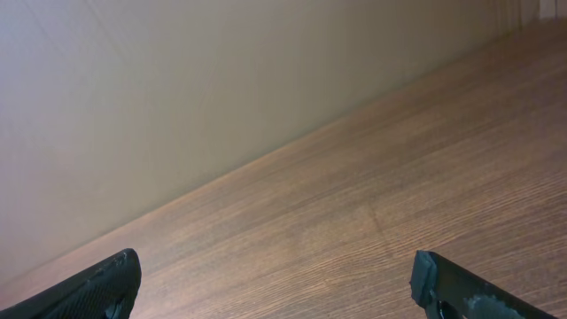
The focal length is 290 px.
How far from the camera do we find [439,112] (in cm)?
45.8

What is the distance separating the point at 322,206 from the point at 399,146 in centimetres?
15.2

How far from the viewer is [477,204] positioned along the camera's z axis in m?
0.294

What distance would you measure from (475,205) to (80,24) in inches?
26.44

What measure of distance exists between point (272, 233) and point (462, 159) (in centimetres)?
26.5

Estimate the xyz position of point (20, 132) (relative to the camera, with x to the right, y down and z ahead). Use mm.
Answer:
(-541, -54, 592)

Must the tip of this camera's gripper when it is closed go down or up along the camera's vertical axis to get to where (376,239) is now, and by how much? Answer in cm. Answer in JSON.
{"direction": "down", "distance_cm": 5.5}

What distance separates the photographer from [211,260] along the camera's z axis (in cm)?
42.5

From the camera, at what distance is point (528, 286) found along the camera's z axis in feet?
0.709

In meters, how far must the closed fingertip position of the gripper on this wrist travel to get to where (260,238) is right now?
0.329

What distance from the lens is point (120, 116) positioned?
59.5 cm

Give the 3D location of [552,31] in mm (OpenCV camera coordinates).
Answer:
(477, -223, 502)

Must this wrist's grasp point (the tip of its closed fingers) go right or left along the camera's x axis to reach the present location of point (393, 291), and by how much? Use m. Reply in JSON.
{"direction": "right", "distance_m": 0.104}

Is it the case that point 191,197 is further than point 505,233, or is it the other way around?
point 191,197

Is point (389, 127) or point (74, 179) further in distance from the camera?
point (74, 179)

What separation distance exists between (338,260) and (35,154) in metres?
0.677

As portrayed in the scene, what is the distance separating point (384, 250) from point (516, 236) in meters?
0.115

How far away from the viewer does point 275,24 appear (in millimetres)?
542

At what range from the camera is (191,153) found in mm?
647

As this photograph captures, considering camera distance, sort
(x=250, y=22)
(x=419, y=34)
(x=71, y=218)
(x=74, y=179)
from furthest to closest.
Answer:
(x=71, y=218) → (x=74, y=179) → (x=419, y=34) → (x=250, y=22)

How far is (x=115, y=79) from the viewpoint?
1.843 feet

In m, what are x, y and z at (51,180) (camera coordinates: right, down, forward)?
(-0.520, 0.049, 0.646)

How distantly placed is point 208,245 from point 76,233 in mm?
475

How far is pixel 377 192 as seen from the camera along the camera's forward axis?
37.6 centimetres

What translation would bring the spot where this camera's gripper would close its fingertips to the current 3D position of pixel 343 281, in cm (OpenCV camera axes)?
(6.4, 9.1, 20.0)

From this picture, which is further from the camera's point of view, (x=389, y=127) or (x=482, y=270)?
(x=389, y=127)

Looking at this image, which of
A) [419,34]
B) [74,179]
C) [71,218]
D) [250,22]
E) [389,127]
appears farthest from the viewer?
[71,218]
